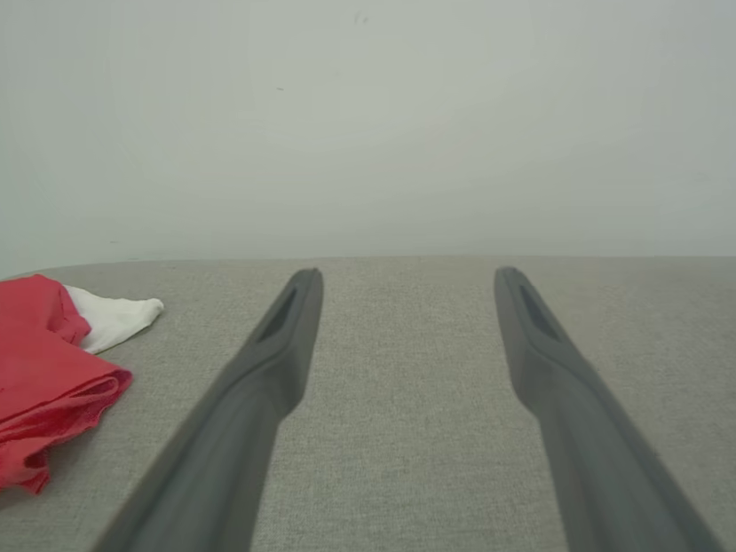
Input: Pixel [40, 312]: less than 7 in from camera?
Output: no
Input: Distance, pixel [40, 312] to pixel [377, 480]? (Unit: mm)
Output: The distance is about 282 mm.
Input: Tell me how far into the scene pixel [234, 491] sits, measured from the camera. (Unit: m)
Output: Somewhere near 0.066 m.
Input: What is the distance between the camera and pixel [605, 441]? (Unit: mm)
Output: Pixel [605, 441] sits about 59 mm away.
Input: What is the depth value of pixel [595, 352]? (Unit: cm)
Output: About 32.2 cm from the camera.
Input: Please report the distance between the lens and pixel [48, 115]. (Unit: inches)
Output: It's roughly 23.8 in from the lens.
